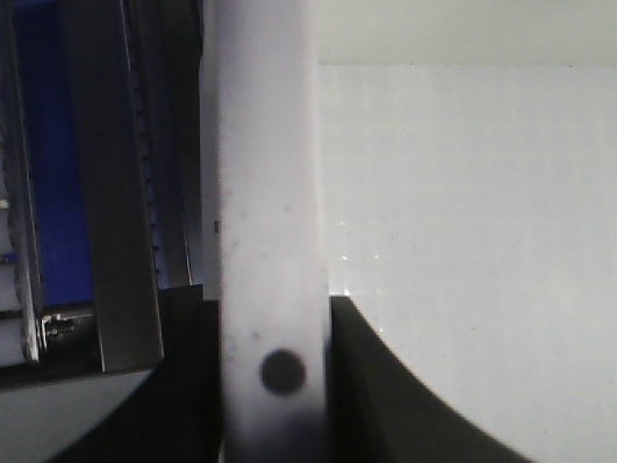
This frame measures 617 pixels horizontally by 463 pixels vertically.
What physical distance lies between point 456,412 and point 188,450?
0.03 metres

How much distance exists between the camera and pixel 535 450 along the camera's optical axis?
1.059ft

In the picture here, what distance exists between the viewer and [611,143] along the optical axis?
342 mm

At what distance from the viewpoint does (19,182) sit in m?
0.36

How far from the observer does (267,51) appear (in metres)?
0.09

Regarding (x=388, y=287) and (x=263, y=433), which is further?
(x=388, y=287)

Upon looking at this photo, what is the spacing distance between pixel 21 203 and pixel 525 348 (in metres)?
0.31

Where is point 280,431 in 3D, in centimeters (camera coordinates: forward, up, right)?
(8.1, -2.7, -0.4)

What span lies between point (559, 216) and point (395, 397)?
27.8 centimetres

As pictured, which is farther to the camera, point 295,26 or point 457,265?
point 457,265

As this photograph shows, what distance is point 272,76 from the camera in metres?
0.09

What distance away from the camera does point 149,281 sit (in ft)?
1.08

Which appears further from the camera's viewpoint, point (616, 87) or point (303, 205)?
point (616, 87)

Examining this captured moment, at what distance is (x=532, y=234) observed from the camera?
1.044 feet

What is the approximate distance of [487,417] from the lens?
1.007 feet

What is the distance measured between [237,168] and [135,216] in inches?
10.26

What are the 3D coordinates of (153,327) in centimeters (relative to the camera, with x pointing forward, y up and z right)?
(33.1, -5.5, -8.9)

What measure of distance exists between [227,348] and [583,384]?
0.29 metres

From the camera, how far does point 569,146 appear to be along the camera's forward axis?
13.21 inches

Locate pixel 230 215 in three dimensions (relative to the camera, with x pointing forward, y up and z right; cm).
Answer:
(8.6, 0.2, -1.2)

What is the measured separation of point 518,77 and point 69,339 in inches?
11.95
